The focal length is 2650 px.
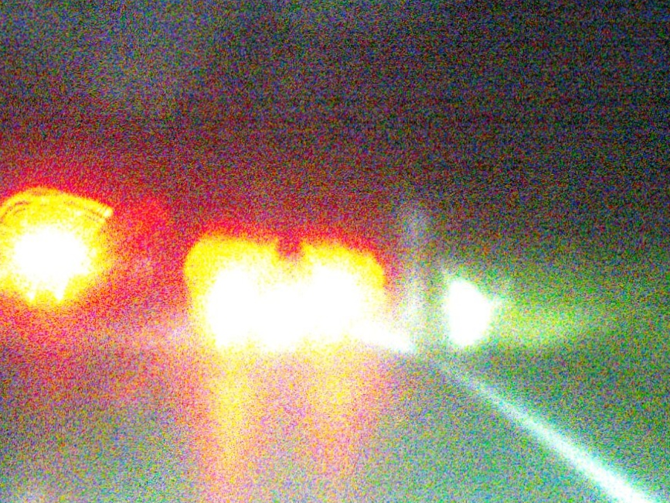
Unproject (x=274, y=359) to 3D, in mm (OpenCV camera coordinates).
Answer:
(-742, 1315, 32619)

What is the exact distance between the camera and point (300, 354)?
32718 mm

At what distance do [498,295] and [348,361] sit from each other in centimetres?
1148

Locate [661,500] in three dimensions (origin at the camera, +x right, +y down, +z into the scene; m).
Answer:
(1.96, 1.48, 15.86)

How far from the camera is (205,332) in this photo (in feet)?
107

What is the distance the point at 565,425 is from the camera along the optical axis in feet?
74.1

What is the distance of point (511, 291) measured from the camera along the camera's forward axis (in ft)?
143

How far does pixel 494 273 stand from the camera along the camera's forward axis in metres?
43.7

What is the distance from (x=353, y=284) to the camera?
108 feet

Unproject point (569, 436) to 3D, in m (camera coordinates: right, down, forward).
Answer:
(1.92, 1.50, 21.62)

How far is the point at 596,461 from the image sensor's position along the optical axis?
19.3 m

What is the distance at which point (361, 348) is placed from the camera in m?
32.7

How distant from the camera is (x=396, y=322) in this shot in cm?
3266
